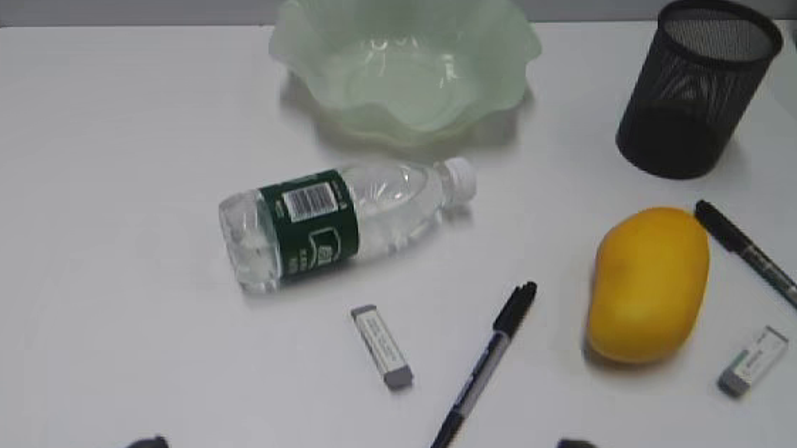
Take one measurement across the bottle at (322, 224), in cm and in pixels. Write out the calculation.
True size ≈ 17.3 cm
Opposite edges: (228, 248), (475, 186)
Size in pixels = √((475 − 228)² + (248 − 186)²) = 255 px
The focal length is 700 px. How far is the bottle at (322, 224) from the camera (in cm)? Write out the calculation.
Distance = focal length × true size / size in pixels = 700 × 17.3 / 255 = 47.5 cm
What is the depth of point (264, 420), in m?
0.403
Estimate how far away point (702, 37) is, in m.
0.508
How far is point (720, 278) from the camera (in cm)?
47.2
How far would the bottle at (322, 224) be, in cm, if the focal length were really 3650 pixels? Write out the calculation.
Distance = focal length × true size / size in pixels = 3650 × 17.3 / 255 = 247.6 cm
